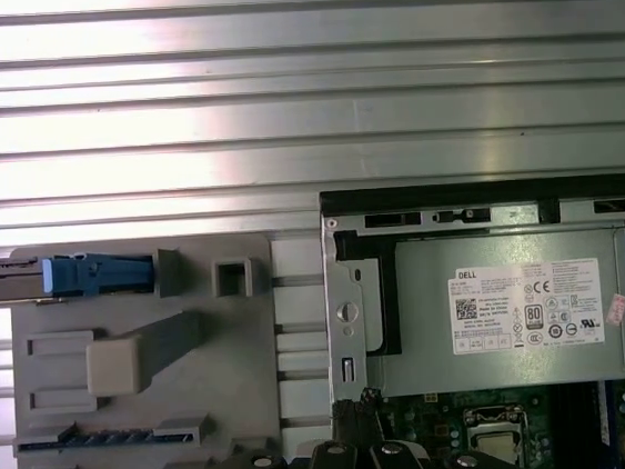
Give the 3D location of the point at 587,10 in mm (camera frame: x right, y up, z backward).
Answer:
(243, 198, -381)

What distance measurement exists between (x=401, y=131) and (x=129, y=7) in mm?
259

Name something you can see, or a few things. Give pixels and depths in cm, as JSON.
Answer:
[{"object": "disk", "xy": [86, 277], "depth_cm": 24.0}]

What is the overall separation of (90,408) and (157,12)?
336 mm

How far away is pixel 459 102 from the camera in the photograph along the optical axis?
37.9cm

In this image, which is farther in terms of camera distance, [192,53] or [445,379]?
[192,53]

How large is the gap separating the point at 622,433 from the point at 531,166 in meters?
0.227

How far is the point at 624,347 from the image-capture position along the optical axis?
0.210 m

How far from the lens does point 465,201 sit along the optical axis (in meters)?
0.205

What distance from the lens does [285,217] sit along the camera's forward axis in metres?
0.376

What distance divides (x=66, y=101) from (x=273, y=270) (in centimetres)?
23.1

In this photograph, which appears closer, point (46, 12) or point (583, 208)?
point (583, 208)

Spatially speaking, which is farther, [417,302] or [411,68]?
[411,68]

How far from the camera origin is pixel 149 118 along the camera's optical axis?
1.258 feet

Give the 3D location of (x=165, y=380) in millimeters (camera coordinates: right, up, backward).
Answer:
(-121, -121, -363)

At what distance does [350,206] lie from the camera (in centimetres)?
20.5

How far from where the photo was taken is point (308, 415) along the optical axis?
365 mm

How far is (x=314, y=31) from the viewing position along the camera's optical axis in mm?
384
